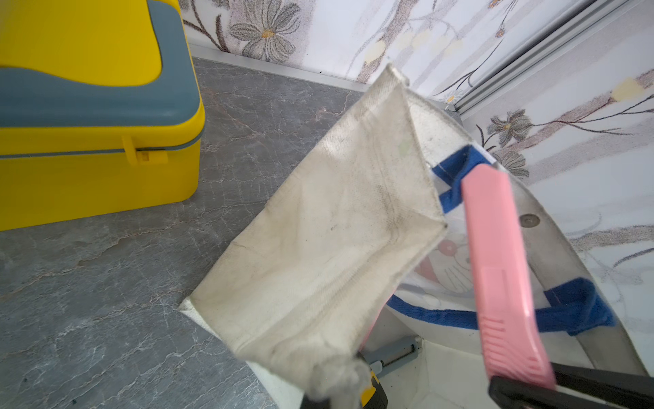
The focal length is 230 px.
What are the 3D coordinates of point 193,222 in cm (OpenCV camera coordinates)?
(-14.4, 2.0, 23.9)

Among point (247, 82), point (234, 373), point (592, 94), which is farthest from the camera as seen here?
point (592, 94)

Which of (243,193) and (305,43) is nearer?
(243,193)

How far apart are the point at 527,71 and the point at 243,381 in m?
0.81

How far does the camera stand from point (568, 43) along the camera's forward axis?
1.634ft

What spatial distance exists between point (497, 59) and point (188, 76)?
729 mm

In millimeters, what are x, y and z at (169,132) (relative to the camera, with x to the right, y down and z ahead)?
(-98, -39, 138)

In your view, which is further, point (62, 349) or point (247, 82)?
point (247, 82)

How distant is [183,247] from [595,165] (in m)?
0.79

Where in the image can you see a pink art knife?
(495, 255)

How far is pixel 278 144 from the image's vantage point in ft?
1.02

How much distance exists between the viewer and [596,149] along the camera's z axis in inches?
19.46

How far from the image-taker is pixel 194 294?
0.21 m

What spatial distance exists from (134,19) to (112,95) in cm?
5.0

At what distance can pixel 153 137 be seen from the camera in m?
0.14

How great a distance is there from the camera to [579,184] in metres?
0.52

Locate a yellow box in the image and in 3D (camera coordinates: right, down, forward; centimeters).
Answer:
(88, 106), at (-12.4, -4.6, 11.6)

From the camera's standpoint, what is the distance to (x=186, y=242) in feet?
0.76

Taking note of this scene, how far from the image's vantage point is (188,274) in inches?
8.94
